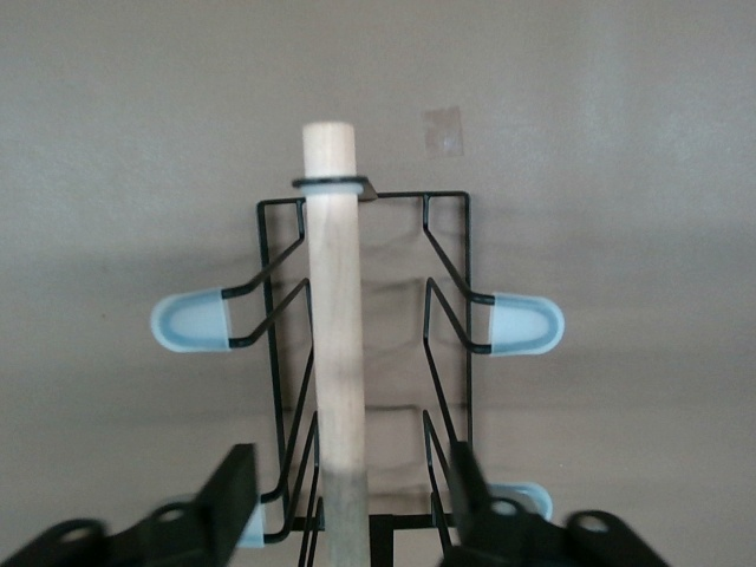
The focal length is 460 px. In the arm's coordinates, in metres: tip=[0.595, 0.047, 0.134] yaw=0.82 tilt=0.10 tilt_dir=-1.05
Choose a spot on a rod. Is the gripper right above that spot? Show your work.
Rod: at (349, 497)
Going straight down, the gripper lands at: (352, 461)
Offset right in the picture ≈ 0.002 m
Offset up in the picture ≈ 0.007 m (as if seen from straight overhead; perspective puts the point's pixel below the landing spot)
Picture right, in the arm's axes = (cos(yaw), sin(yaw)) = (cos(0.82), sin(0.82)) = (0.682, 0.731)
Picture up, in the arm's axes = (-sin(yaw), cos(yaw)) = (-0.731, 0.682)
Move = offset right · picture right + offset up · picture up = 0.002 · (0.682, 0.731) + 0.007 · (-0.731, 0.682) = (-0.004, 0.006) m
New position = tip + move = (0.595, 0.047) + (-0.004, 0.006) = (0.591, 0.053) m
Length of the move = √((-0.004)² + 0.006²) = 0.007 m
Lined up (within 0.02 m)? 0.007 < 0.02, so yes
